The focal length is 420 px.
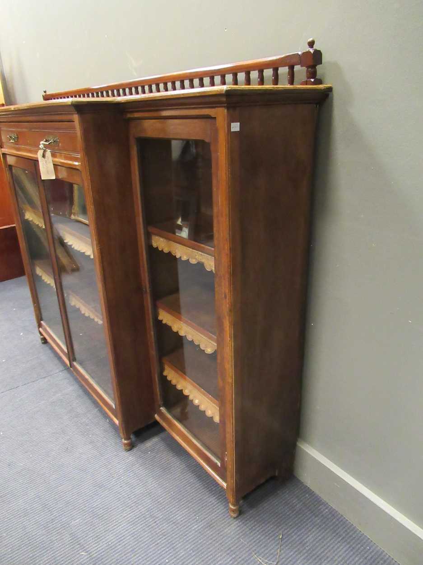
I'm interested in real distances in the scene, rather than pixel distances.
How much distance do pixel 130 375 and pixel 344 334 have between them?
737 mm

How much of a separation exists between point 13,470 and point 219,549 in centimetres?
78

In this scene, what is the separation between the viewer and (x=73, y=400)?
71.6 inches

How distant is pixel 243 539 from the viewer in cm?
121

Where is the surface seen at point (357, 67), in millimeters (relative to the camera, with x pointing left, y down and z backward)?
(-314, -460, -903)

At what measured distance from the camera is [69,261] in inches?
65.0

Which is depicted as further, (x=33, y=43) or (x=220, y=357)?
(x=33, y=43)

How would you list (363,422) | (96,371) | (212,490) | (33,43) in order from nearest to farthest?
1. (363,422)
2. (212,490)
3. (96,371)
4. (33,43)

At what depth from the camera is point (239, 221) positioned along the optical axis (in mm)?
924

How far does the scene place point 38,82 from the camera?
242cm

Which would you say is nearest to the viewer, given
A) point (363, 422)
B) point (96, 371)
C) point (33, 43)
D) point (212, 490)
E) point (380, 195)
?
point (380, 195)

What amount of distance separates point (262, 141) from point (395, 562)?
1.14 m

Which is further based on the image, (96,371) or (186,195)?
(96,371)

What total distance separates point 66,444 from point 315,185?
129 centimetres

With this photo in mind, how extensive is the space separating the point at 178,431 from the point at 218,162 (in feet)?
3.10

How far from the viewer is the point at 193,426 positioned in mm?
1408

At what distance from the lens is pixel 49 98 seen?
6.89ft

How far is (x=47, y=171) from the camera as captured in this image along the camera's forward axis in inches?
53.6

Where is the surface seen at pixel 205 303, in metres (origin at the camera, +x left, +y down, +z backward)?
(0.02, 0.06, -1.29)

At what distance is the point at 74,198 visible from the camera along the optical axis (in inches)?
55.1

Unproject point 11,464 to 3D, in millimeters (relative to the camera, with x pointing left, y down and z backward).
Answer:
(715, 650, -1507)

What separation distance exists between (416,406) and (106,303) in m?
0.90

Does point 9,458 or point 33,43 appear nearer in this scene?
point 9,458
